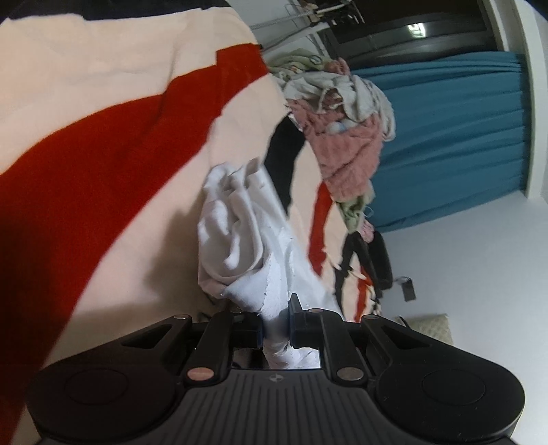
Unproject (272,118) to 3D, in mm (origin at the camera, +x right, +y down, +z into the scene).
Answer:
(-9, -245, 484)

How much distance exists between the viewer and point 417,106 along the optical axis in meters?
1.40

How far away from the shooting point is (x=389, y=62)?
1.35 m

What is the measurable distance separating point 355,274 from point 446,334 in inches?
42.56

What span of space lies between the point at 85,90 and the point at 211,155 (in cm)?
15.5

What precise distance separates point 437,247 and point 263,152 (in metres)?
2.00

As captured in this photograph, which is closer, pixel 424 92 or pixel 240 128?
pixel 240 128

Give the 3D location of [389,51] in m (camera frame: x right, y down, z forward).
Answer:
(0.796, -1.308, 1.294)

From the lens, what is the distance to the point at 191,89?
9.39 inches

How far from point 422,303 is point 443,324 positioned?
0.916ft

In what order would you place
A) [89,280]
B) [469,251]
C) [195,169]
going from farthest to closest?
1. [469,251]
2. [195,169]
3. [89,280]

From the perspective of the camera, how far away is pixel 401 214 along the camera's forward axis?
6.812 ft

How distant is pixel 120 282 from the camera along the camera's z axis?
13.7 centimetres

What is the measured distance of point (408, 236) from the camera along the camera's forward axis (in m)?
2.08

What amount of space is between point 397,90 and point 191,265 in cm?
175.8

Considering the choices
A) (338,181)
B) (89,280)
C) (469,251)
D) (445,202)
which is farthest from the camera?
(445,202)

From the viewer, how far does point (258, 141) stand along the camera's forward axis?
1.289ft

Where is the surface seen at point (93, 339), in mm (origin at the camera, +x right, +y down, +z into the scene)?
(-105, 58, 109)

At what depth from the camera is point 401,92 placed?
134.6 centimetres

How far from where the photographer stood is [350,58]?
54.86 inches

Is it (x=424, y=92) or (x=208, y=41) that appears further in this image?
(x=424, y=92)

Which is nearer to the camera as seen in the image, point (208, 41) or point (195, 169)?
point (195, 169)

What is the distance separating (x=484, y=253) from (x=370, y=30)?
6.176 ft
